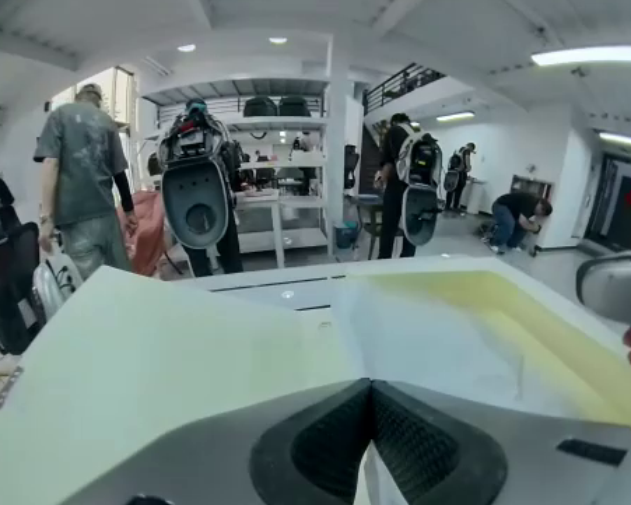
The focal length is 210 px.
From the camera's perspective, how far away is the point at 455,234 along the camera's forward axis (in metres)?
3.257

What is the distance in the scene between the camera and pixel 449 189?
3.774 meters

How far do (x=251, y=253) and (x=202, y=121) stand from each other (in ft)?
5.376

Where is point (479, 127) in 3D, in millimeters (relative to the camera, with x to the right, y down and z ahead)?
(3400, -2924, 3474)

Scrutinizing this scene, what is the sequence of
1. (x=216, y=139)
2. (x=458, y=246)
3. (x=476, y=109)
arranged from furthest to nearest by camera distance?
(x=476, y=109) → (x=458, y=246) → (x=216, y=139)

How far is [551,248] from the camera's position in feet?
8.514

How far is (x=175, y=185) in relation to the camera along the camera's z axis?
42.36 inches

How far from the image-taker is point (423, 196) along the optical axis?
4.492 feet

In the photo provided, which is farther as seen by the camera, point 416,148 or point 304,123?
point 304,123

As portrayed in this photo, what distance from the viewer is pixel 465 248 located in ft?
8.779

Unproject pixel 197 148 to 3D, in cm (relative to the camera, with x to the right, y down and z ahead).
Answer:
(-66.3, -57.4, 110.2)

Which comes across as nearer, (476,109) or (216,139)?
(216,139)

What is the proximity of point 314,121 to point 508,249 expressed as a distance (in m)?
3.476

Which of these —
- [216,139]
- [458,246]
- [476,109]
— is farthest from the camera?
[476,109]

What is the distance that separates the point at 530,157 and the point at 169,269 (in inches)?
229.96

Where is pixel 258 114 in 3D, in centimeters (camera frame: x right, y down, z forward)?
(-60.0, -135.0, 194.0)

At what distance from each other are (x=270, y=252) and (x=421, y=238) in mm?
1716

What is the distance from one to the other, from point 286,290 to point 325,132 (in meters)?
2.429

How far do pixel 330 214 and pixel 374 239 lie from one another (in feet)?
2.466

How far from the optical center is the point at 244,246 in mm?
2381

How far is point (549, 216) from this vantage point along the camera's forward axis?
2292mm

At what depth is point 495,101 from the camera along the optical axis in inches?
107.64
